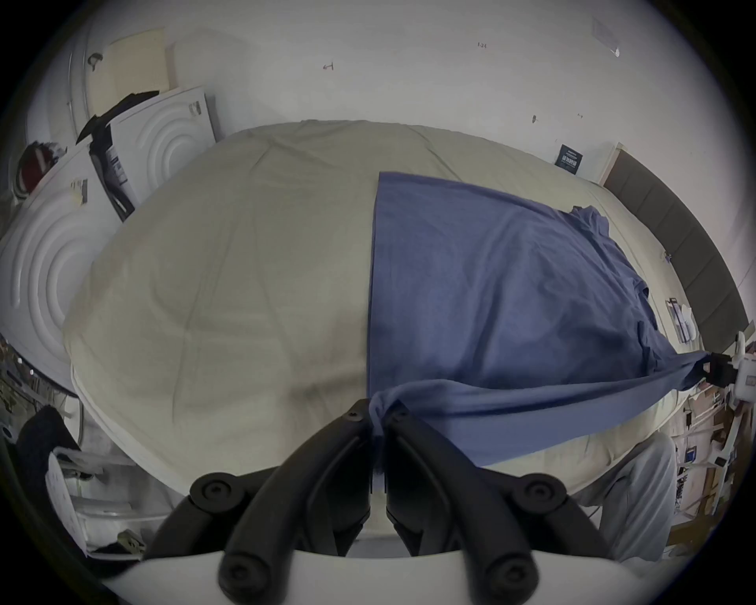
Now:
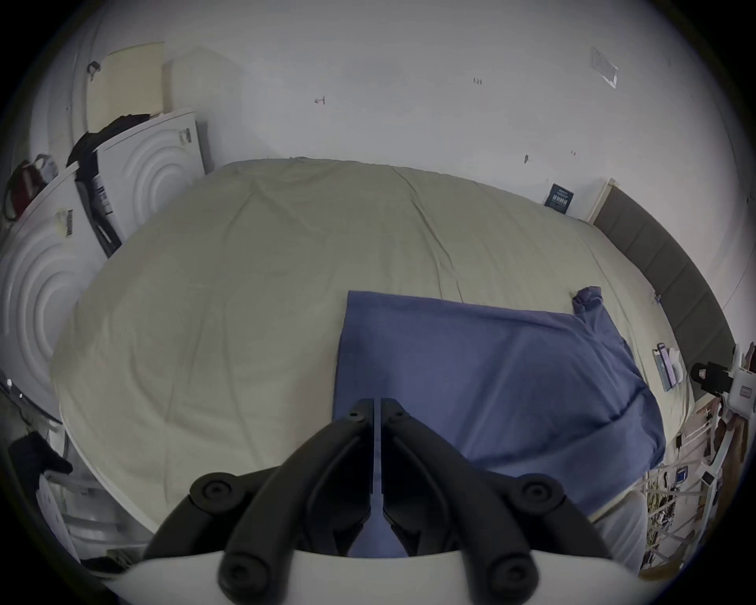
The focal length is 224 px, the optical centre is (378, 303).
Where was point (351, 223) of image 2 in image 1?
[371, 160]
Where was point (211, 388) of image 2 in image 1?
[240, 288]
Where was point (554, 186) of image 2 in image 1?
[563, 146]
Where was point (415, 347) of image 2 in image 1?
[445, 245]
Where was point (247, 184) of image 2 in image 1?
[264, 141]
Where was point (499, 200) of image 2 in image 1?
[509, 153]
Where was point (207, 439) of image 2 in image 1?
[231, 337]
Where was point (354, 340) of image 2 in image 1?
[386, 238]
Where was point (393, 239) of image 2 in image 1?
[413, 171]
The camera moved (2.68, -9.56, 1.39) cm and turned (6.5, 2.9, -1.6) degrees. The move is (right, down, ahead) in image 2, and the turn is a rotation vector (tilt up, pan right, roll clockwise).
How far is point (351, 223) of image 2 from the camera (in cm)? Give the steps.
Match in image 1: (371, 160)
Lens distortion: too large to triangulate
Depth ≈ 43.6 cm
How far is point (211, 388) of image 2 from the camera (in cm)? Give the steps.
Match in image 1: (240, 288)
Lens distortion: too large to triangulate
Depth ≈ 20.2 cm
